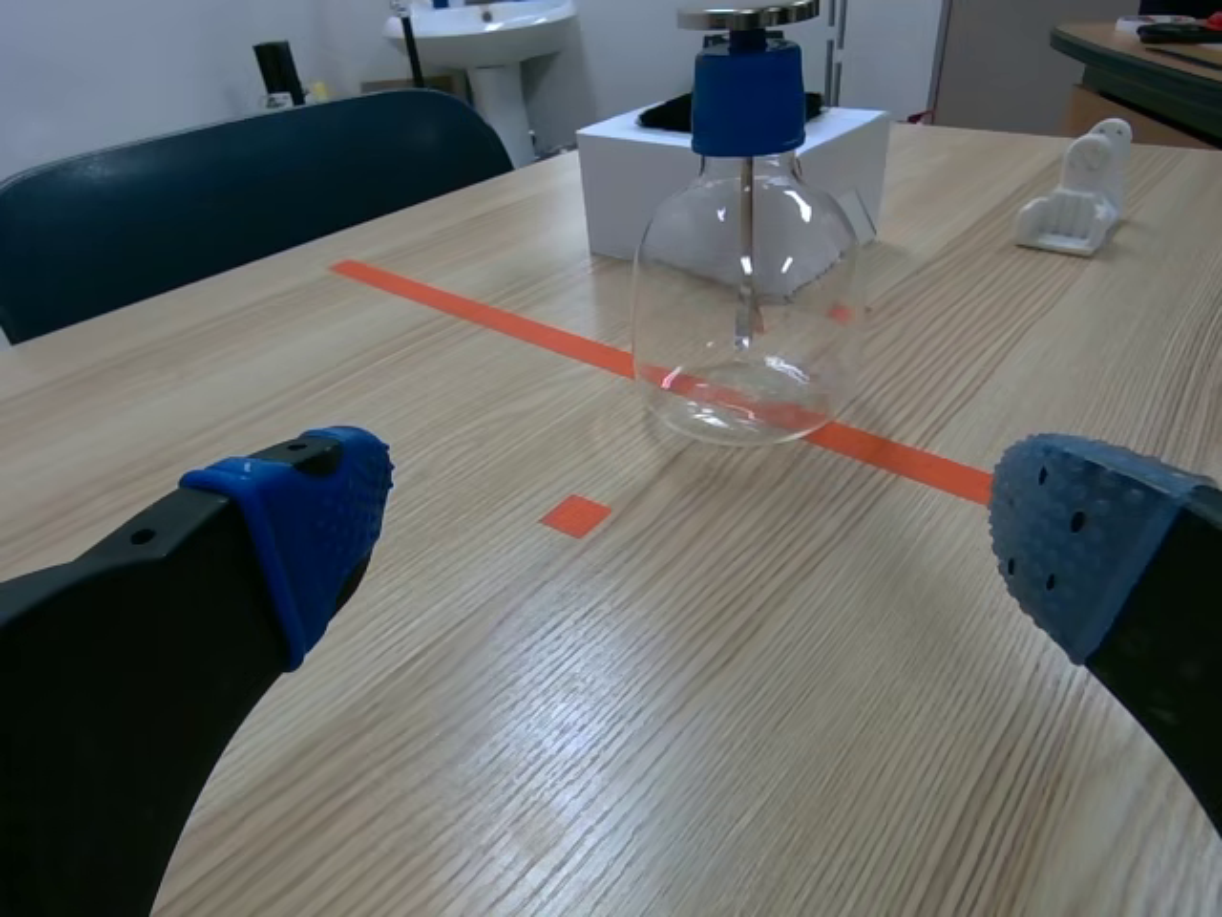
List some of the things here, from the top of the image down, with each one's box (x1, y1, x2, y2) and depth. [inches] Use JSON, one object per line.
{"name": "white pedestal sink", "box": [384, 0, 575, 166], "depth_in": 83.3}
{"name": "dark blue chair", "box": [0, 90, 512, 344], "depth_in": 19.5}
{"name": "black cloth", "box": [638, 92, 823, 134], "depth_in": 17.9}
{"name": "white box", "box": [577, 109, 890, 260], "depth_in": 17.5}
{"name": "white plastic figurine", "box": [1016, 118, 1132, 256], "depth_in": 17.6}
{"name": "clear glass bottle", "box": [632, 151, 859, 445], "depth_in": 10.3}

